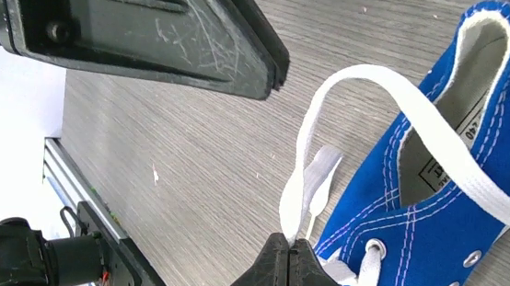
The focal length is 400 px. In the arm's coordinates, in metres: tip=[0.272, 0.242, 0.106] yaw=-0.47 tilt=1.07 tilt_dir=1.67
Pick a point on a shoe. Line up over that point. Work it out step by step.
Shoe: at (494, 132)
Going straight down, the gripper lands at: (346, 234)
Offset right in the picture ~ 0.064 m
Offset up in the picture ~ 0.038 m
Picture right, in the arm's axes = (cos(yaw), sin(yaw)) = (cos(-0.47), sin(-0.47)) = (0.892, -0.453)
Picture up, in the arm's axes = (-sin(yaw), cos(yaw)) = (0.453, 0.892)
Move = offset right * picture right + offset up * picture up = 0.064 * (0.892, -0.453) + 0.038 * (0.453, 0.892) = (0.074, 0.005) m
Goal = tip + move = (0.272, 0.242) + (0.074, 0.005) = (0.346, 0.247) m
Distance to move = sqrt(0.074**2 + 0.005**2) = 0.074 m
Lined up to begin with (within 0.02 m)? 0.074 >= 0.02, so no
